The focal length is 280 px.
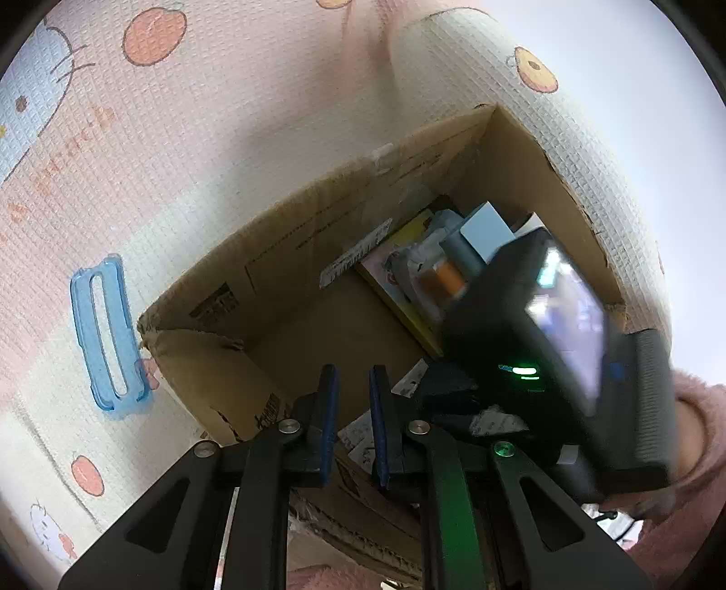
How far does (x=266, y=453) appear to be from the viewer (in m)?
0.07

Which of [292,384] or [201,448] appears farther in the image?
[292,384]

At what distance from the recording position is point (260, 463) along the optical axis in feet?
0.20

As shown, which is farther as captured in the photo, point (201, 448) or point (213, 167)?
point (213, 167)

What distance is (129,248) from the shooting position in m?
0.23

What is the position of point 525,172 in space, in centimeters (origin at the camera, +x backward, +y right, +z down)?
(-20.8, 15.5, -12.4)

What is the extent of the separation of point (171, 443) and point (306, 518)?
234mm

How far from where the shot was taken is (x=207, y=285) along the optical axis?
95 mm

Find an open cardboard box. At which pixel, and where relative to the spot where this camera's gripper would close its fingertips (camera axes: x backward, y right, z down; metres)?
(291, 254), offset (-0.004, -0.034, -0.059)

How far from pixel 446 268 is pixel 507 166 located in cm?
12.2

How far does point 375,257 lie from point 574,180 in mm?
233

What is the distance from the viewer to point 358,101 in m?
0.30

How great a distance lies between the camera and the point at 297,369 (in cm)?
26.3

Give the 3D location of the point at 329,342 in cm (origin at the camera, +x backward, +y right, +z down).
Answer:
(-27.8, -3.2, 3.9)

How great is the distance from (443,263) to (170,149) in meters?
0.31

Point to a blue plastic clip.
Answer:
(107, 336)

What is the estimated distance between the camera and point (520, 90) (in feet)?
0.59

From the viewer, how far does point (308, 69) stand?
0.25 m

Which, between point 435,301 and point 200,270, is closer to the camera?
point 200,270
